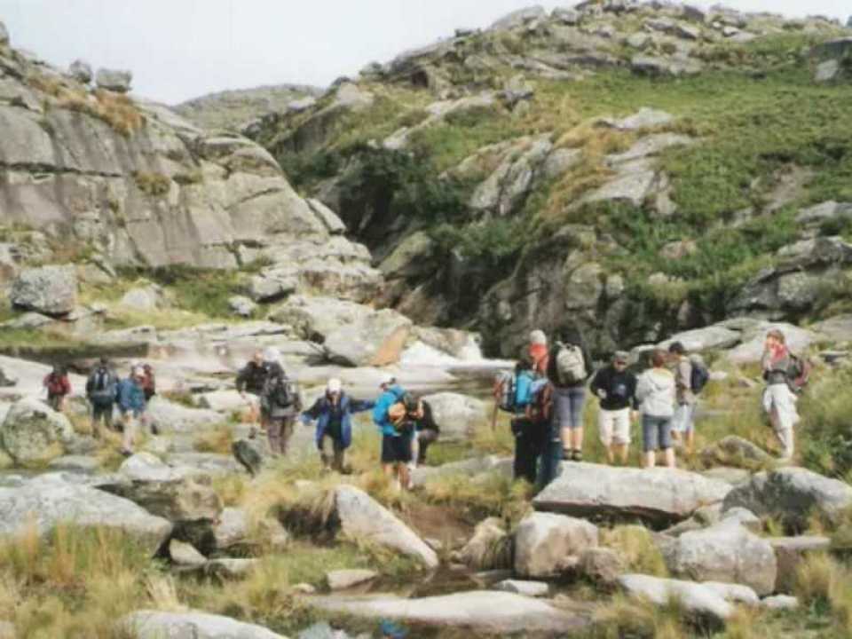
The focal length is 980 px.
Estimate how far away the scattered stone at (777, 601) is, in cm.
854.7
